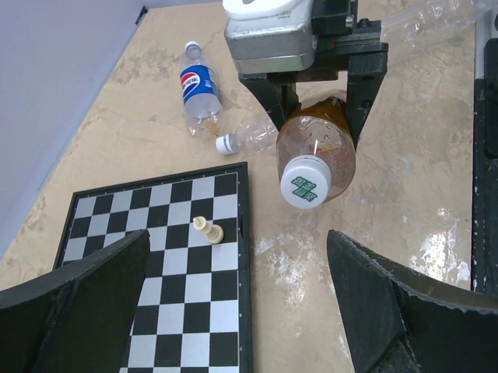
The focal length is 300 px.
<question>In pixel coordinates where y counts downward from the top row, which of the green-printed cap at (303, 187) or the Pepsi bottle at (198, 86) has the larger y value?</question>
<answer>the green-printed cap</answer>
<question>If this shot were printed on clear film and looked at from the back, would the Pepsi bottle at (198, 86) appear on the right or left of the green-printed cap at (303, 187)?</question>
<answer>right</answer>
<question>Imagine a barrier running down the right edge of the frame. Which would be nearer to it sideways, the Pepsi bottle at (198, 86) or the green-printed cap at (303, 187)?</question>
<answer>the green-printed cap</answer>
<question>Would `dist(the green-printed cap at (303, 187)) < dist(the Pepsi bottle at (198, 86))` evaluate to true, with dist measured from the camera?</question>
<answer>yes</answer>
